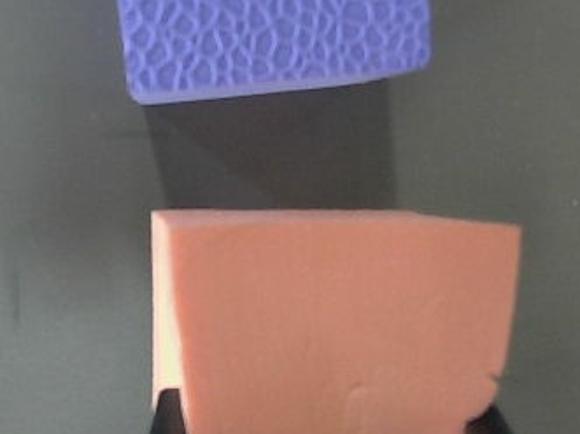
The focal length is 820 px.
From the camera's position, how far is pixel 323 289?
0.132 metres

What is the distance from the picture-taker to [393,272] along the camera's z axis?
134 mm

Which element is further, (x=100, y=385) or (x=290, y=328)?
(x=100, y=385)

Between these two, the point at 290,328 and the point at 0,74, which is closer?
the point at 290,328

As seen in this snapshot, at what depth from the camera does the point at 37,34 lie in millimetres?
208

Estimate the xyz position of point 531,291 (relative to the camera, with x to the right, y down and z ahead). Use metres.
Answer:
(0.070, 0.022, 0.239)

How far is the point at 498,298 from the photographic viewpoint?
138 millimetres

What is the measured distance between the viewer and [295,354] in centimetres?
13.2

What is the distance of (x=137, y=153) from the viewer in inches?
8.50

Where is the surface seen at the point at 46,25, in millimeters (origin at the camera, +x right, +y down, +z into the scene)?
(-62, -49, 208)

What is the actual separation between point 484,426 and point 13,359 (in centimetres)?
13.4

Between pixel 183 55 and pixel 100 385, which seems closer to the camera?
pixel 183 55

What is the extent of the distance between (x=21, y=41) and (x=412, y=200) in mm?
112

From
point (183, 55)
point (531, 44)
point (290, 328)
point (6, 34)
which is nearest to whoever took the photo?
point (290, 328)

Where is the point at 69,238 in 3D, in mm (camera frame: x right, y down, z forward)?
(-59, 6, 216)

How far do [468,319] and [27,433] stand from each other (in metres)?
0.138

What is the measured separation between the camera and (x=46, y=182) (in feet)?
0.699

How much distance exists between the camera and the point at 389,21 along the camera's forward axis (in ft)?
0.517

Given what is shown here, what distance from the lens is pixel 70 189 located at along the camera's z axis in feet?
0.703

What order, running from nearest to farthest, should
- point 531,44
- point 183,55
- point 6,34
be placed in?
point 183,55 < point 6,34 < point 531,44

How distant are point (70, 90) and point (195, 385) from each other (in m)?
0.109

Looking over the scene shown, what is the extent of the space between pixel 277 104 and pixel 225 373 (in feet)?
0.347

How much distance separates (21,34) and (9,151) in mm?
30
